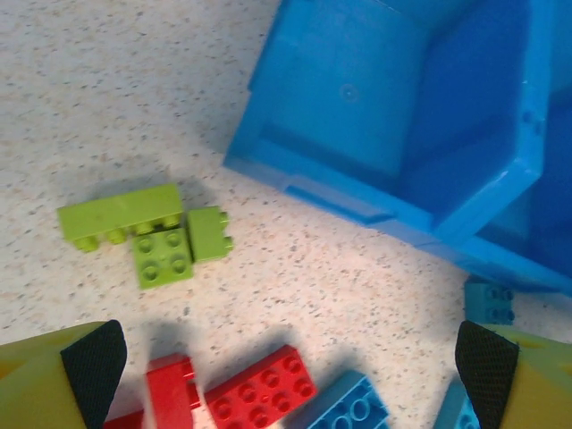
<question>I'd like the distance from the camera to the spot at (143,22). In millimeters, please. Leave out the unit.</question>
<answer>253</answer>
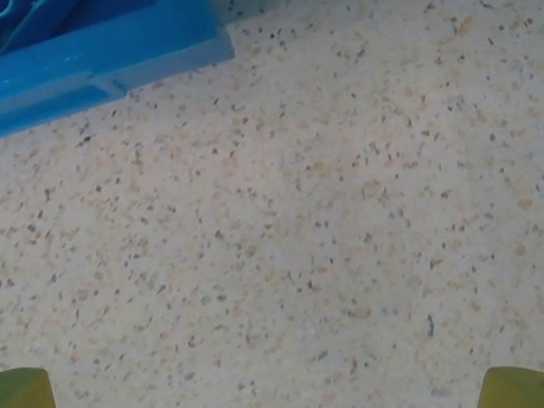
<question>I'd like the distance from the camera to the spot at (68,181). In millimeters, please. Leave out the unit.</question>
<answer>217</answer>
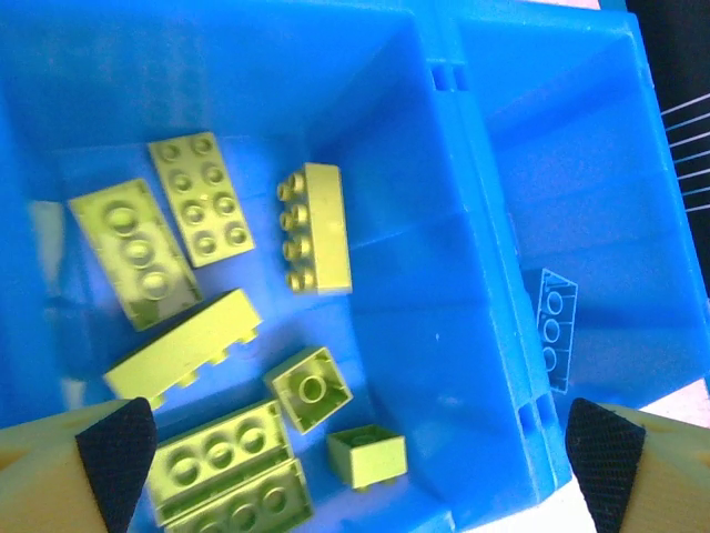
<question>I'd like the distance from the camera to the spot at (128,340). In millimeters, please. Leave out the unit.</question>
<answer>196</answer>
